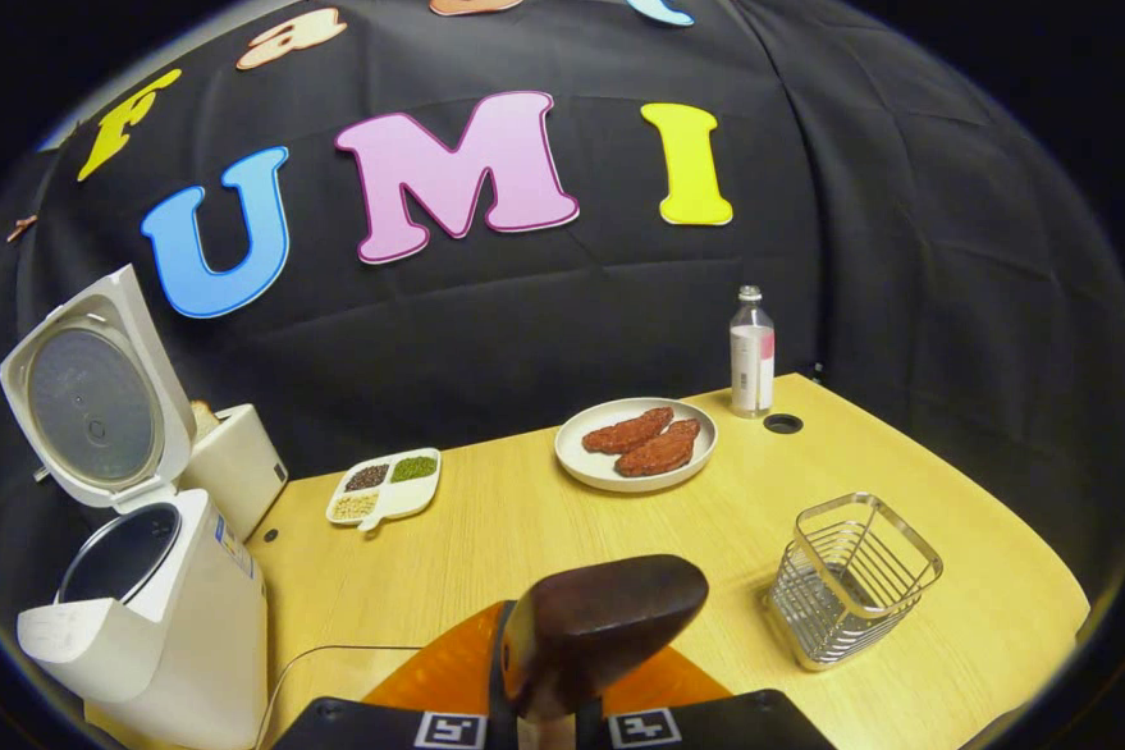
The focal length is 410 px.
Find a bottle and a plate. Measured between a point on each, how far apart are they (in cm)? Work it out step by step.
Bottle: pixel (751, 327), depth ≈ 48.1 cm
Plate: pixel (586, 463), depth ≈ 51.9 cm
Gap in the image plane ≈ 30.1 cm
Depth gap = 51.9 − 48.1 = 3.8 cm
Distance = √(gap in the image plane² + depth gap²) = √(30.1² + 3.8²) = 30.3 cm
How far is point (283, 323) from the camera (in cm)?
57.6
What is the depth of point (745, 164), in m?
0.601
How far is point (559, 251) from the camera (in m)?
0.624
